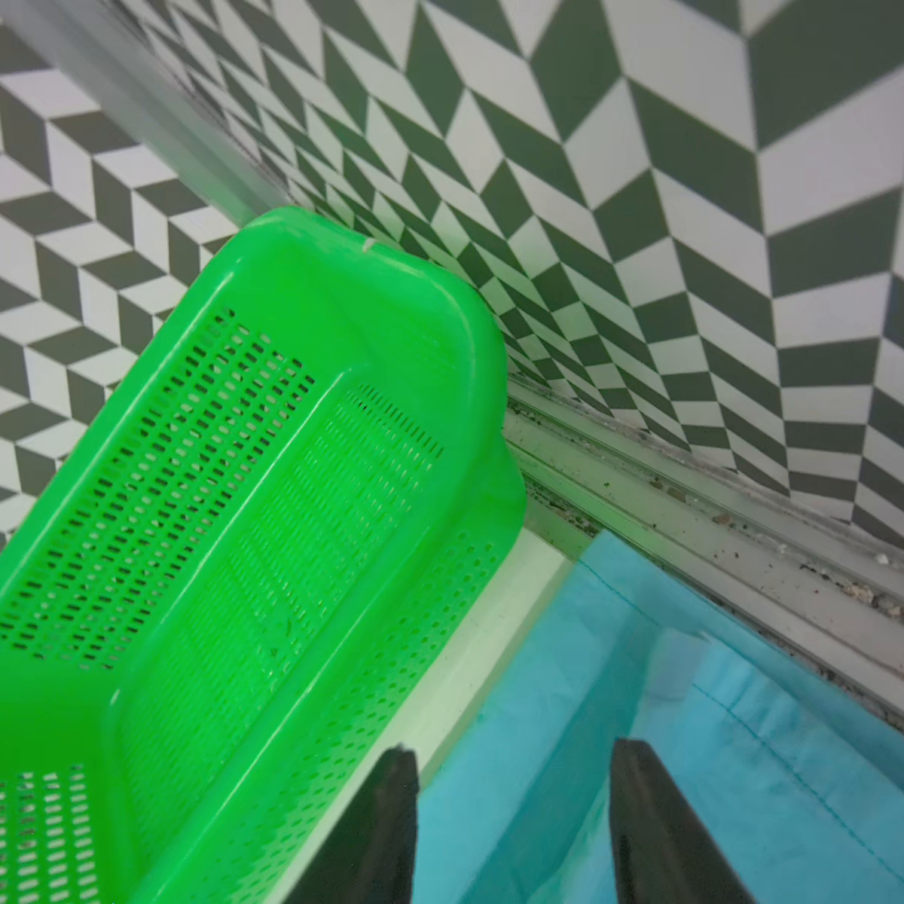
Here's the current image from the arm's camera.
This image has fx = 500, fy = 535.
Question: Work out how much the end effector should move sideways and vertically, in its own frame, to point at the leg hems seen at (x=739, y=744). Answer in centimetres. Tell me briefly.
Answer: Shift 7.9 centimetres to the right and 5.5 centimetres down.

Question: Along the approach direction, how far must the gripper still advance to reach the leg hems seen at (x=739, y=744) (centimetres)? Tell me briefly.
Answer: Looks like 4.4 centimetres.

